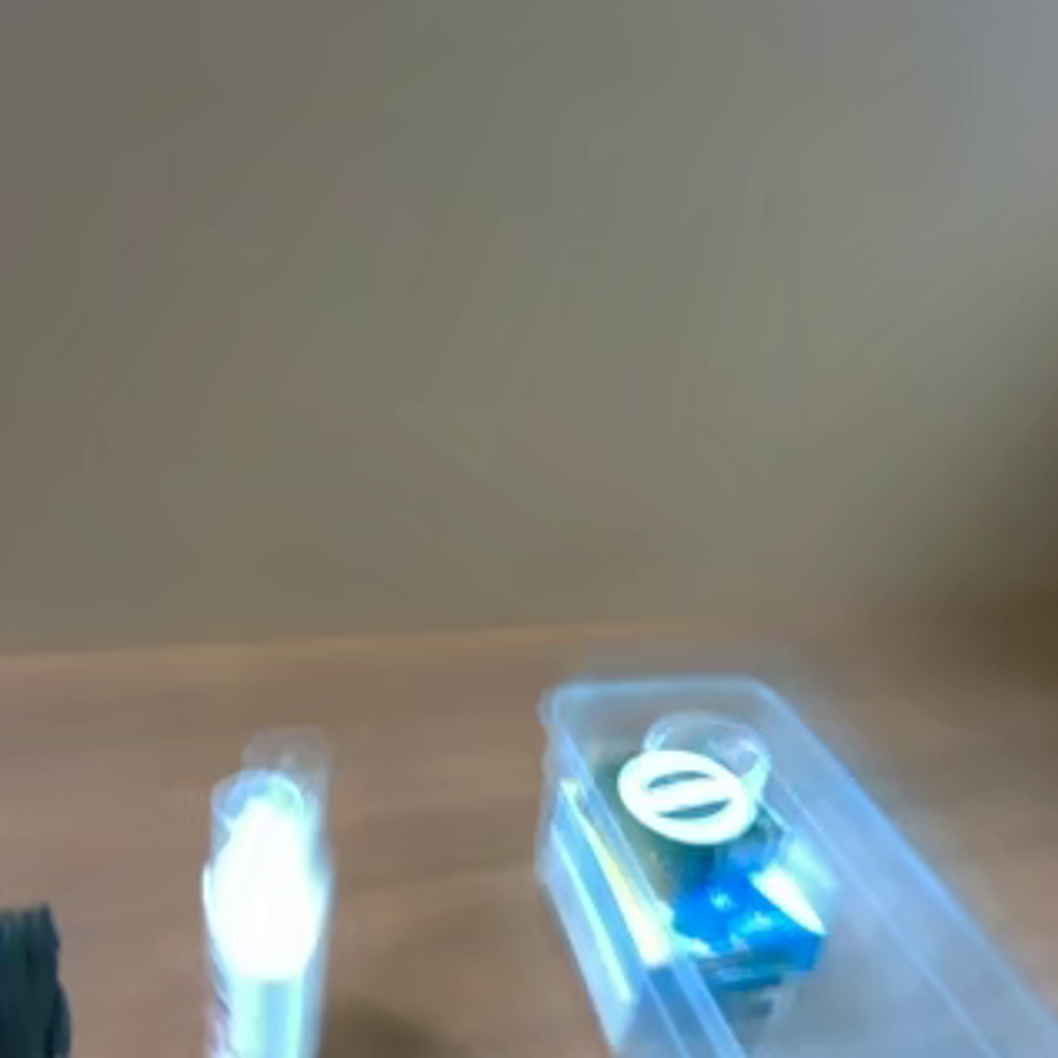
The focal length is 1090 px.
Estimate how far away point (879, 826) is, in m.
0.49
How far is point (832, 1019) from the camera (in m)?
0.50
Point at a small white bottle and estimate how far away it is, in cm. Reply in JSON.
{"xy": [272, 872], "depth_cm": 36.1}
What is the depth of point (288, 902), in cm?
36.7
